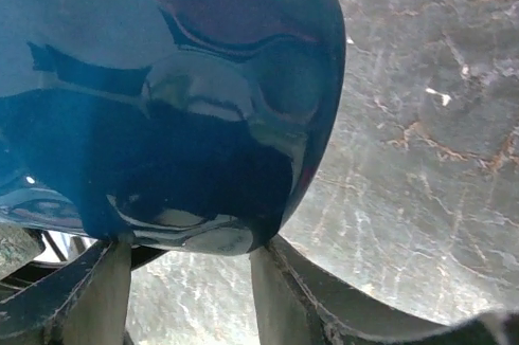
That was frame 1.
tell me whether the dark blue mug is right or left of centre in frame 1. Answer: left
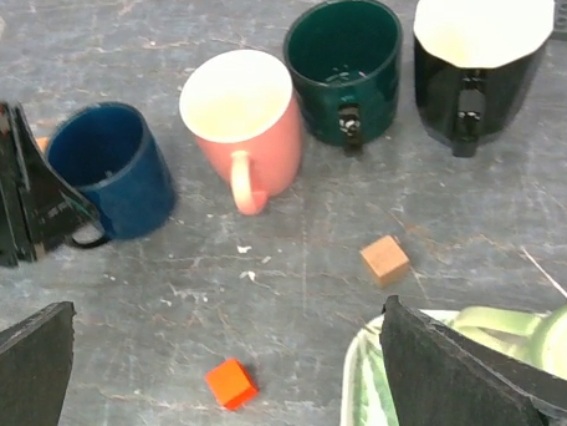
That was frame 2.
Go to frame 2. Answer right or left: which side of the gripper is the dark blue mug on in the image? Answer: left
